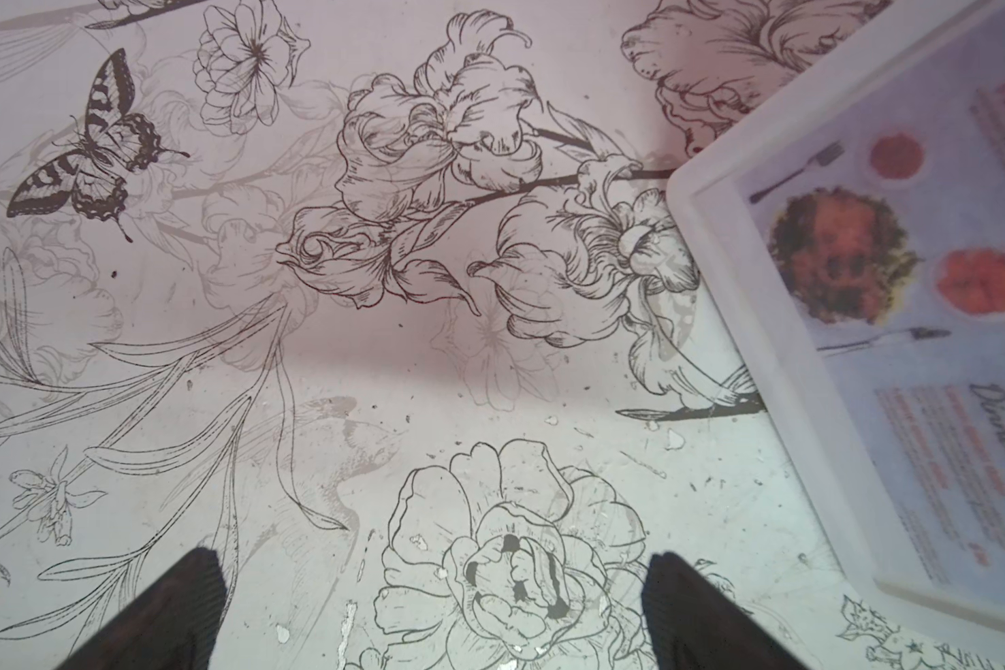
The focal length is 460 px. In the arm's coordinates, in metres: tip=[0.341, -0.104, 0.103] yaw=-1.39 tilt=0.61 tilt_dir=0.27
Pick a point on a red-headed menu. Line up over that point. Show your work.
Red-headed menu: at (936, 285)
Going straight down, the gripper lands at: (449, 483)
Gap right in the image ≈ 0.129 m
Gap up in the image ≈ 0.061 m
Image right, in the arm's axes = (cos(yaw), sin(yaw)) = (cos(-1.39), sin(-1.39)) = (0.180, -0.984)
Image up, in the arm's axes = (-sin(yaw), cos(yaw)) = (0.984, 0.180)
Move = gap right × image right + gap up × image up = 0.129 × (0.180, -0.984) + 0.061 × (0.984, 0.180) = (0.083, -0.116) m
Target = tip + move = (0.341, -0.104) + (0.083, -0.116) = (0.424, -0.220) m
Length of the move = √(0.083² + (-0.116)²) = 0.143 m
Lined up already (within 0.02 m)? 0.143 ≥ 0.02, so no
